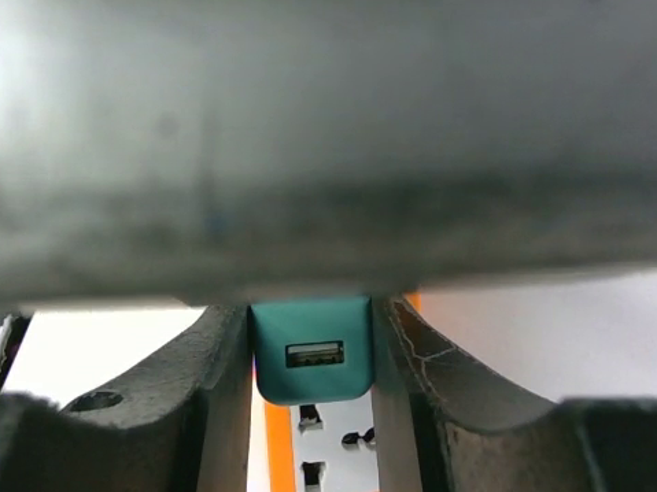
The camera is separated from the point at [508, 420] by 64 millimetres.
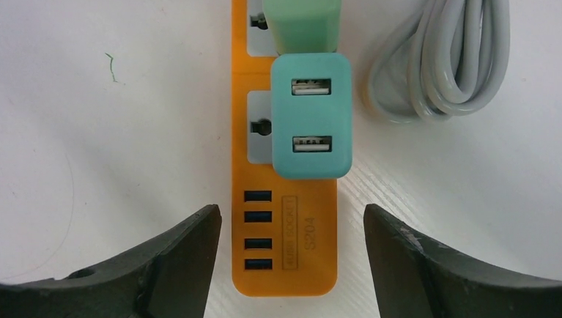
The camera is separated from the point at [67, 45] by 180 millimetres.
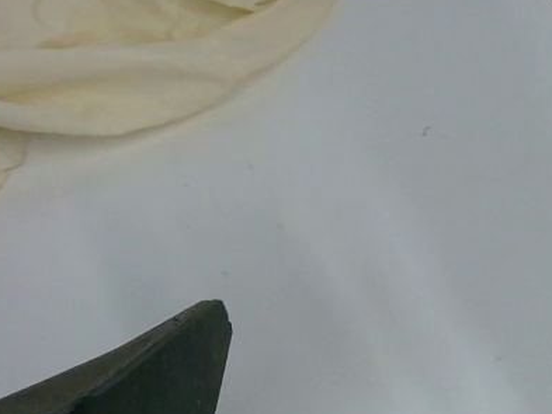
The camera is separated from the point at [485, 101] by 421 millimetres.
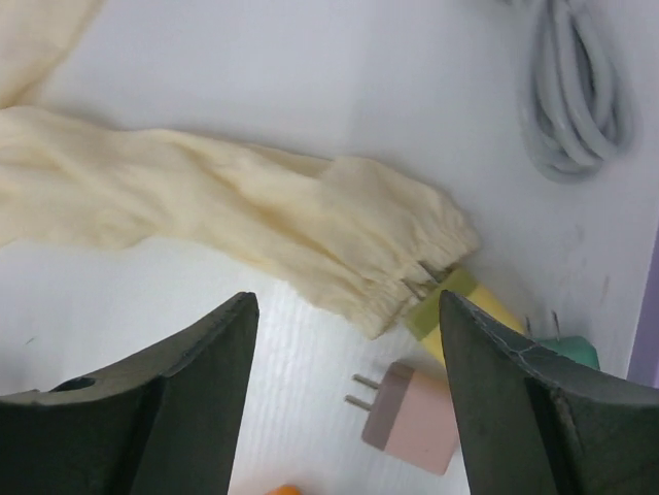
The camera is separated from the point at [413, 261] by 218 millimetres.
